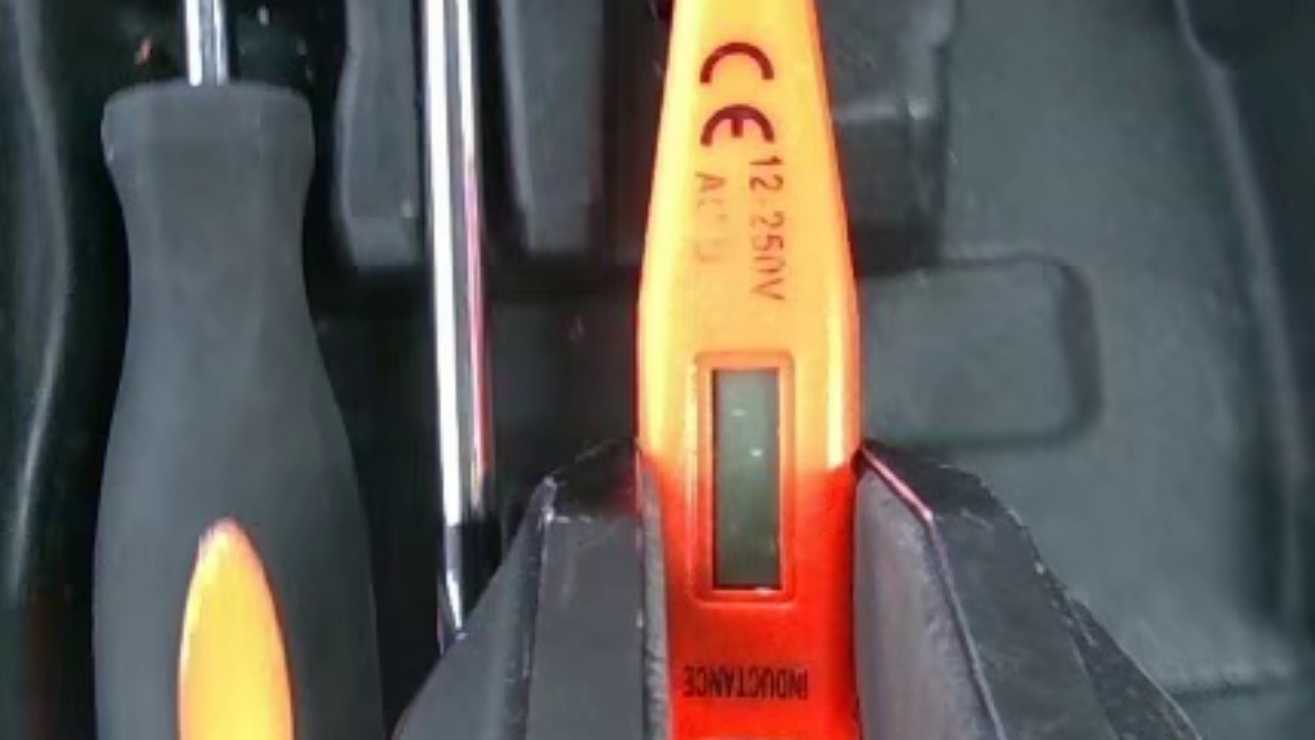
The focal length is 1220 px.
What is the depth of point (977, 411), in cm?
12.0
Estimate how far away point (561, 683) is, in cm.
6.6
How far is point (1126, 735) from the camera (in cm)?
6.4
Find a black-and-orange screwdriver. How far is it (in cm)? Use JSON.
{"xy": [750, 359], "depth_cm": 9.2}
